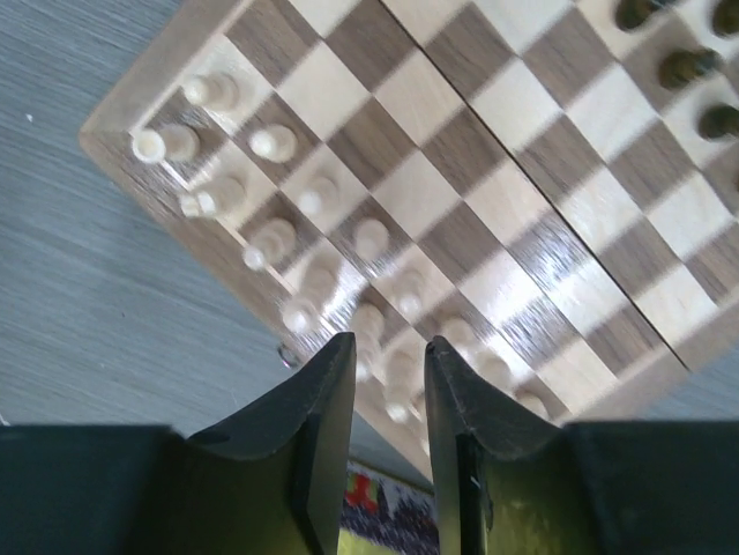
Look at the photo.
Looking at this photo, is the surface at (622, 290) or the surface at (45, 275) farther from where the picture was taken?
The surface at (45, 275) is deeper.
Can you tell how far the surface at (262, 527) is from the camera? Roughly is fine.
Maybe 57 millimeters.
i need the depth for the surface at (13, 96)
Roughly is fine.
Somewhere near 259 millimeters.
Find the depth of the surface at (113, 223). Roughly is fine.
273 millimeters from the camera.
